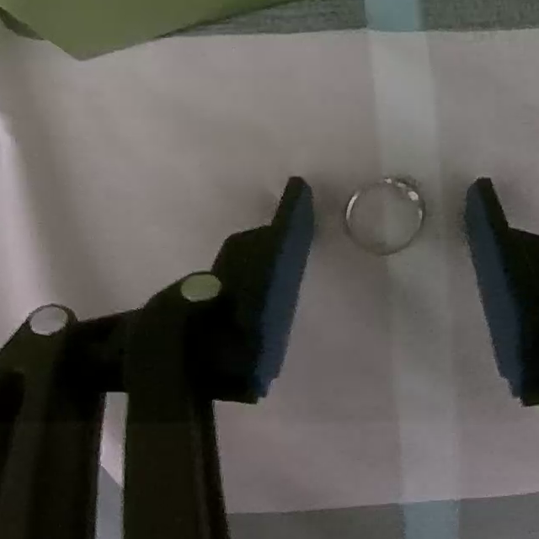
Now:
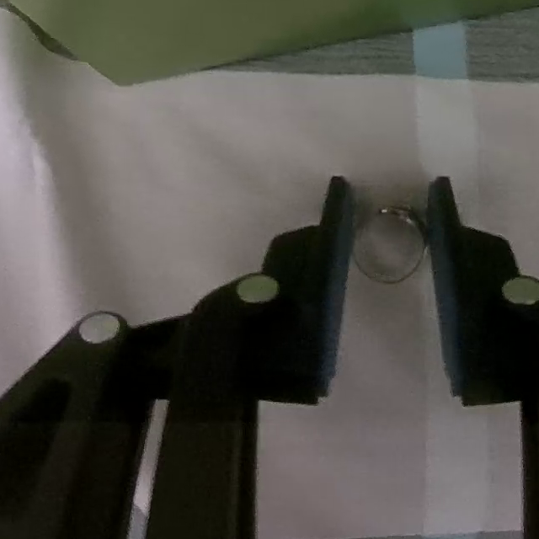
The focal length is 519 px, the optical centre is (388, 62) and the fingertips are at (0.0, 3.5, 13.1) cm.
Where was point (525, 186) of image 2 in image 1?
[487, 140]
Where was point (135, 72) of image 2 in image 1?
[94, 45]
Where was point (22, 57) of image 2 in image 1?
out of view
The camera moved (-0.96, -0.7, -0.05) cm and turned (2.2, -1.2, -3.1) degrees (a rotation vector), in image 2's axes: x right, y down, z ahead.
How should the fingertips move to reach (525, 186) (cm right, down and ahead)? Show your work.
In image 1: (487, 140)
Lens distortion: too large to triangulate
Depth by eye ≈ 13.0 cm
Right of the camera ≈ 3.6 cm
Down from the camera ≈ 3.2 cm
Offset = (right, down, depth) - fingertips = (3.6, 3.2, 13.0) - (0.0, 3.5, 13.1) = (3.6, -0.3, -0.1) cm
Between the fingers? maybe
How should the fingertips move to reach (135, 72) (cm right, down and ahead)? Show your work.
In image 1: (94, 45)
Lens distortion: too large to triangulate
Depth by eye ≈ 12.7 cm
Right of the camera ≈ -6.8 cm
Down from the camera ≈ 0.3 cm
Offset = (right, down, depth) - fingertips = (-6.8, 0.3, 12.7) - (0.0, 3.5, 13.1) = (-6.8, -3.2, -0.4) cm
Between the fingers? no
